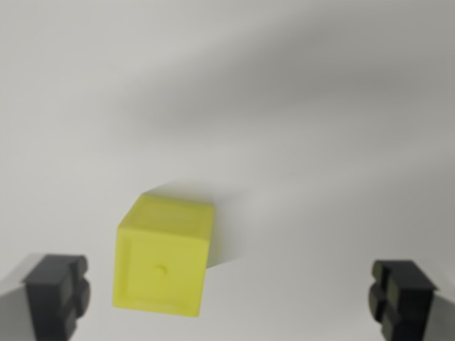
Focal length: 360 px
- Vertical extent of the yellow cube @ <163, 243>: 53 millimetres.
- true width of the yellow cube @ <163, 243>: 53 millimetres.
